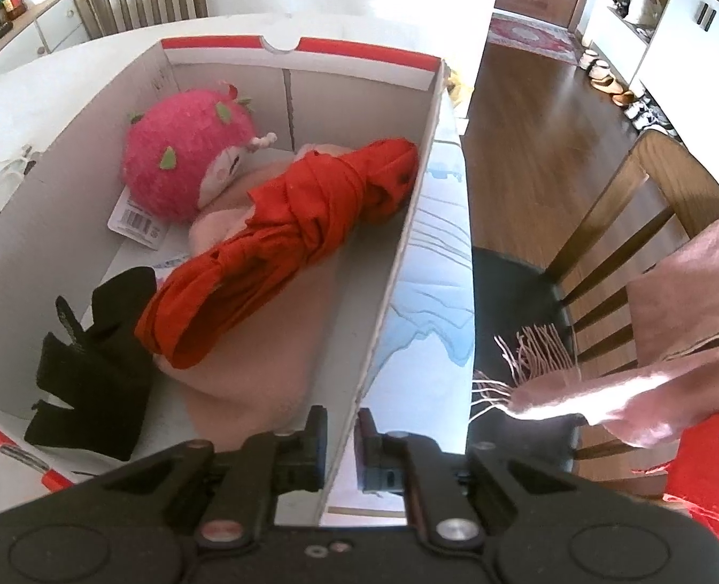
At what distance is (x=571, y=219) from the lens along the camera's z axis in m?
1.258

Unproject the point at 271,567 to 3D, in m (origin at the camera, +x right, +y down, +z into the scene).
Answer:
(-0.012, 0.039, 0.046)

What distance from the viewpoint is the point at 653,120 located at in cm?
159.0

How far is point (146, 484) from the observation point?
66 millimetres

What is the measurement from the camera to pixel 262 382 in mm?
192

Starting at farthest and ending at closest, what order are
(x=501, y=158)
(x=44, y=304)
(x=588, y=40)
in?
(x=588, y=40), (x=501, y=158), (x=44, y=304)

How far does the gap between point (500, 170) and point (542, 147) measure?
0.307 m

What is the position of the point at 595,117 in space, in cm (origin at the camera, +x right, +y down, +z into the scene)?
(121.3, -91.4, 164.0)

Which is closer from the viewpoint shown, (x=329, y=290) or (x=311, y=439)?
(x=311, y=439)

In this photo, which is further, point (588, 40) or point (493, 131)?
point (588, 40)

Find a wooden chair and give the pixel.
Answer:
(634, 246)

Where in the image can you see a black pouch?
(93,370)

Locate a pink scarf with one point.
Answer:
(692, 343)

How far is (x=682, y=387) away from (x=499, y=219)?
98.3 cm

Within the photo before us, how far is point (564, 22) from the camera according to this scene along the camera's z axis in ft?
7.603

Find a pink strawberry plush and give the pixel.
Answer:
(184,161)

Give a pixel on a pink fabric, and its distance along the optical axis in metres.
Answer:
(264, 365), 0.195 metres

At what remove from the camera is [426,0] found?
3.545 feet

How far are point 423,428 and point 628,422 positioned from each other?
332 mm

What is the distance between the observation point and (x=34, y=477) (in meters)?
0.176

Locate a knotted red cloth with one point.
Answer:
(286, 236)

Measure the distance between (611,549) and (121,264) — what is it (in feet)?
0.975

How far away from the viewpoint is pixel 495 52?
1.793 metres
